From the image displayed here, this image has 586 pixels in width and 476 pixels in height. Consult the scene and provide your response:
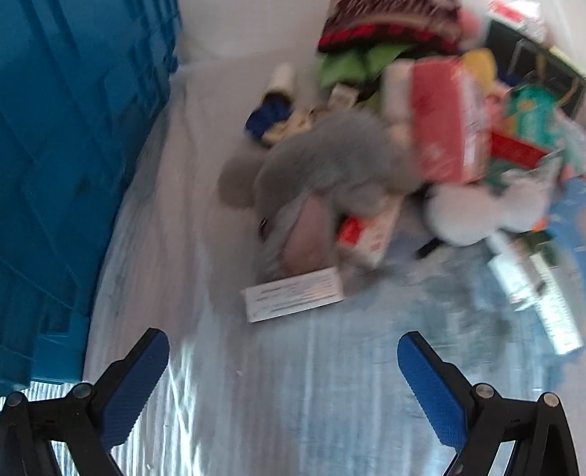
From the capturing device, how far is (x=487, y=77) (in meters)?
0.242

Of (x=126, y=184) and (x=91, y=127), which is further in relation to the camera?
(x=126, y=184)

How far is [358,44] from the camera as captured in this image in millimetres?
271

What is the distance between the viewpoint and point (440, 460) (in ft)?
0.469

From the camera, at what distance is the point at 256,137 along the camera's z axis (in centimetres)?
30.1

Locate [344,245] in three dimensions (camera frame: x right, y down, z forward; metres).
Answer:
(0.042, 0.006, 0.225)

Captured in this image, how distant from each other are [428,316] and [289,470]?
168mm

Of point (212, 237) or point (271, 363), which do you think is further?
point (212, 237)

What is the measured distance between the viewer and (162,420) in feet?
0.553

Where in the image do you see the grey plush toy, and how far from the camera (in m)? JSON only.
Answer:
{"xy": [326, 163], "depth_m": 0.200}

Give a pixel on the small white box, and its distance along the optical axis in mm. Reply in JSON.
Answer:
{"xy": [294, 293], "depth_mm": 212}

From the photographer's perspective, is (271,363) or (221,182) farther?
(221,182)

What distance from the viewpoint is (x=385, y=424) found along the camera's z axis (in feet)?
0.547

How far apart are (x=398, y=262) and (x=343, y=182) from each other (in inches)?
3.68

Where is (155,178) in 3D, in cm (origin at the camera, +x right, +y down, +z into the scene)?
(-17.0, -7.6, 31.3)

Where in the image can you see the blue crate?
(33, 149)

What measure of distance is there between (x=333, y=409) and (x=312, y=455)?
0.040 meters

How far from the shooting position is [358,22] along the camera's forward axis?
26.2 cm

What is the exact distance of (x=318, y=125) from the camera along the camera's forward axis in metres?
0.214

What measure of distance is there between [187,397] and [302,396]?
0.296 feet
